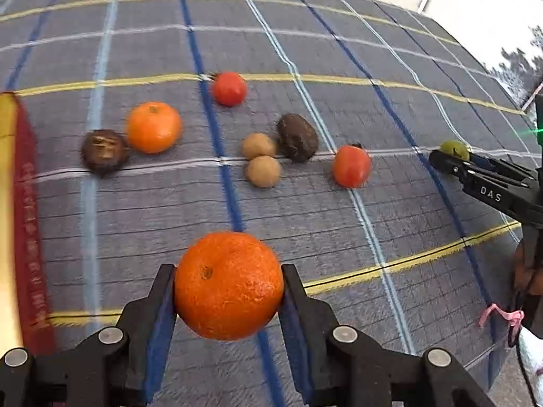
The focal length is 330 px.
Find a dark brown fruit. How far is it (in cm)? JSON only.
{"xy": [296, 136], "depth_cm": 24.2}
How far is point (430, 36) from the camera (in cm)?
52.6
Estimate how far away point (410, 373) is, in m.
0.061
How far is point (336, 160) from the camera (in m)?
0.248
